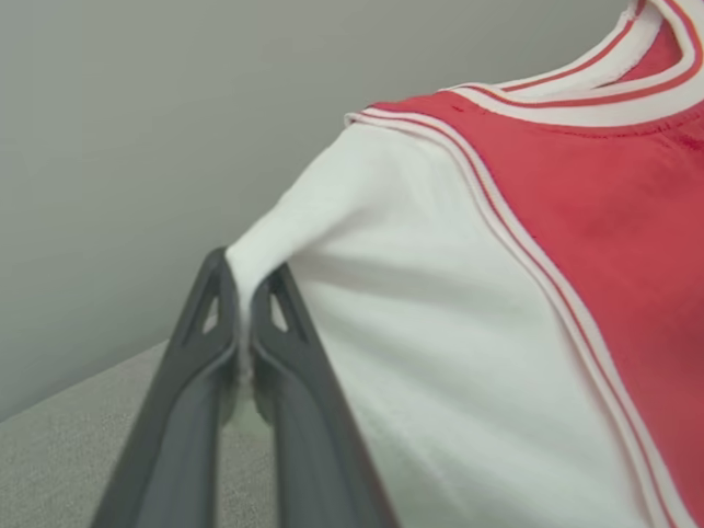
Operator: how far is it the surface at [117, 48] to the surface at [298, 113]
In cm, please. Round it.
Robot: 21cm.
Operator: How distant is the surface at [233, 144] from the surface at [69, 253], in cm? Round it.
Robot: 22cm.
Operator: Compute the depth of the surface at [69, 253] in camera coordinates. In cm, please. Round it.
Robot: 53cm.
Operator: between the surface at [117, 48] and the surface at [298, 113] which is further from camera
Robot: The surface at [298, 113].
